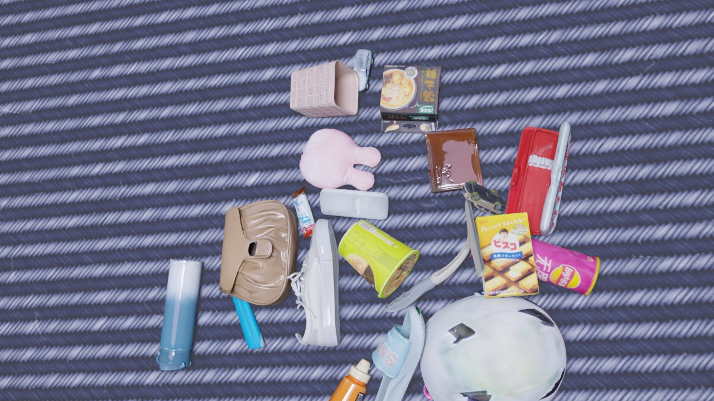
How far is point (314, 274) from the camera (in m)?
0.929
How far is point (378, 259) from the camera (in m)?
0.900
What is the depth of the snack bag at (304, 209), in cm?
102.2
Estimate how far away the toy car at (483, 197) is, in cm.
94.6
